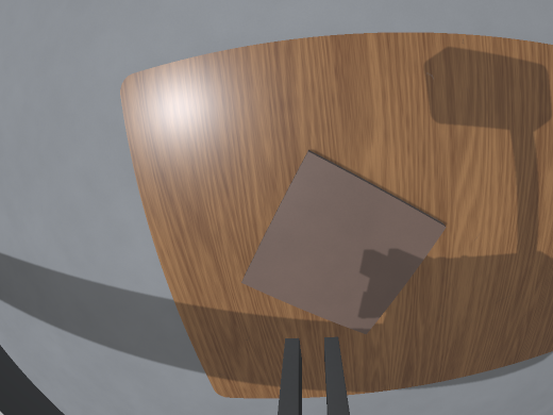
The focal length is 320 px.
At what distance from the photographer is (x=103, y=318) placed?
22.8 cm

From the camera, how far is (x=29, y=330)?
261 mm

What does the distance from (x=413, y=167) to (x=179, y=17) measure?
0.489 ft

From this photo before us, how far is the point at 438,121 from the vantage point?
5.70 inches

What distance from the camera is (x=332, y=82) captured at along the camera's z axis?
146mm

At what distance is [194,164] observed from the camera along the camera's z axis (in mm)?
171

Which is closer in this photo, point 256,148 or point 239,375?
point 256,148

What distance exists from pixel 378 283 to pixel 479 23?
6.24 inches

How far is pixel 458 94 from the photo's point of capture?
138mm

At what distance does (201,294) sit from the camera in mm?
200

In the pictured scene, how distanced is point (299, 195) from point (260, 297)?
0.074m

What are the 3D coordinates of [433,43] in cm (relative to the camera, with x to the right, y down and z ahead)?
(7.6, -8.4, 13.1)

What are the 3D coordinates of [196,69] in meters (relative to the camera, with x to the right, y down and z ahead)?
(-0.043, -0.071, 0.153)

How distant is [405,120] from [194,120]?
110 millimetres

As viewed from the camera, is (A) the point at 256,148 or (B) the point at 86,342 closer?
(A) the point at 256,148

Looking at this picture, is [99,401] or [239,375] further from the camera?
[99,401]

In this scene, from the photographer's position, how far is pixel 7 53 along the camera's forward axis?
0.162 m

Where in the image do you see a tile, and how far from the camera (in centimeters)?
[340,246], 17.0 centimeters
